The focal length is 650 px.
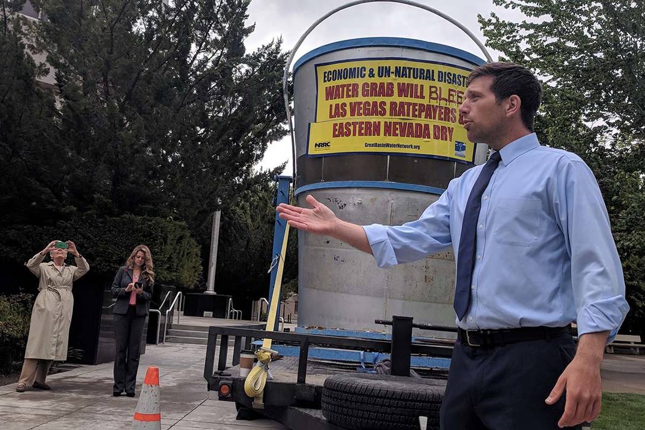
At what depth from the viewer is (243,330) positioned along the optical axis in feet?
16.4

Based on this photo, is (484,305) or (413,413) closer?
(484,305)

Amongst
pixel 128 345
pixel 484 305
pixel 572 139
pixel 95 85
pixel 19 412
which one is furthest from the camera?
pixel 572 139

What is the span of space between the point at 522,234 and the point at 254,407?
305cm

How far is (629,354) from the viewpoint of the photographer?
25844mm

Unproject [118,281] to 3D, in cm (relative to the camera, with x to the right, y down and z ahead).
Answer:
(-262, 85, 830)

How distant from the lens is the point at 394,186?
248 inches

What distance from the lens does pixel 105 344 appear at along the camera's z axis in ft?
35.4

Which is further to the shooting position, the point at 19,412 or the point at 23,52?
the point at 23,52

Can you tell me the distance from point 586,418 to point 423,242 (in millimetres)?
906

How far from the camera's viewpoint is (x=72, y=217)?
9.82 metres

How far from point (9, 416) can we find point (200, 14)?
7099mm

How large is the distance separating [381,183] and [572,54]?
13.0m

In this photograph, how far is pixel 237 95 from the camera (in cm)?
1123

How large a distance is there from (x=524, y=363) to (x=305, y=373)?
2784mm

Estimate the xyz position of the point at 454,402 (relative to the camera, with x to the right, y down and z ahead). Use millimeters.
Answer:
(450, 641, 2209)

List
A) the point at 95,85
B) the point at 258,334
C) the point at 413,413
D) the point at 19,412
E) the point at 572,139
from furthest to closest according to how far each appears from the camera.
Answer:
the point at 572,139
the point at 95,85
the point at 19,412
the point at 258,334
the point at 413,413

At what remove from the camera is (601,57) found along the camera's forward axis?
658 inches

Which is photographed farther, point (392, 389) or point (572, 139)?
point (572, 139)

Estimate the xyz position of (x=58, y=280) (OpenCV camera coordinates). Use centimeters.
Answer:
(-334, 83, 820)

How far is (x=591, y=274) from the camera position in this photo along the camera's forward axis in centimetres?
196

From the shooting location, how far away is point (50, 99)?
969 centimetres

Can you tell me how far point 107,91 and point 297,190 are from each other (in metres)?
4.52
